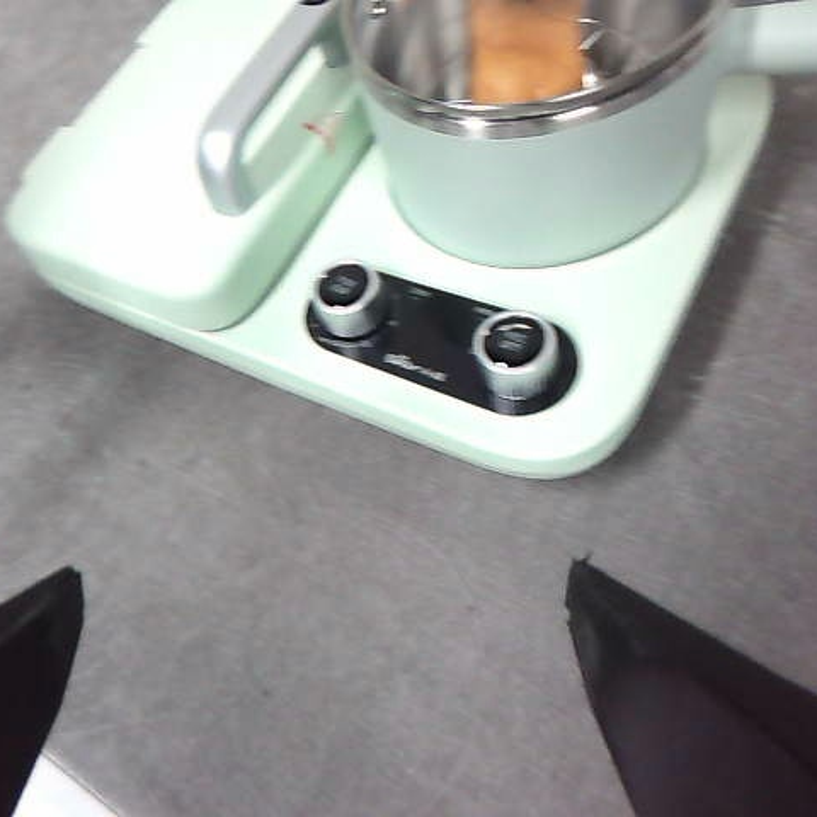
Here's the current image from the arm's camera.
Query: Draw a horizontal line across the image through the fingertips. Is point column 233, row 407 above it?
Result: yes
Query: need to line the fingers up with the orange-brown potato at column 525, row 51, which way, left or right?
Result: right
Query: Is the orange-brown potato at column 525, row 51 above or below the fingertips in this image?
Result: above
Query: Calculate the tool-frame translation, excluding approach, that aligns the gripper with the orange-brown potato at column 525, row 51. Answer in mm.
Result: right: 84, then up: 93
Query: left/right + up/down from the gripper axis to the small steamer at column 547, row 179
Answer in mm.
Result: right: 92, then up: 45
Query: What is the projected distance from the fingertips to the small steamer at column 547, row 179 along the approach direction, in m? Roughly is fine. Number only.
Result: 0.22
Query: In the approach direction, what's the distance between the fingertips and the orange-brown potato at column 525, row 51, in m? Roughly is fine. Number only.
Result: 0.25
